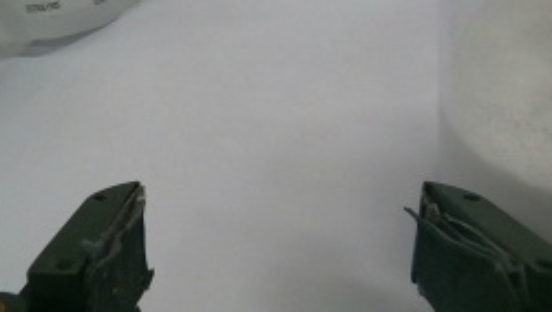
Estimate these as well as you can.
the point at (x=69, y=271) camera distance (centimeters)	6.4
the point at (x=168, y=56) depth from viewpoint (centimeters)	24.0
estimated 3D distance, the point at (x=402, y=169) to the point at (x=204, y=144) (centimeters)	7.5
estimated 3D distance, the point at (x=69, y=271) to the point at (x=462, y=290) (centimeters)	6.4
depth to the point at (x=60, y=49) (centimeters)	27.8
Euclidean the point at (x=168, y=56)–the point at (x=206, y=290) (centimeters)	13.9
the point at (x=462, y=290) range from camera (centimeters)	8.3
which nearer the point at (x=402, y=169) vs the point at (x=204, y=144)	point at (x=402, y=169)
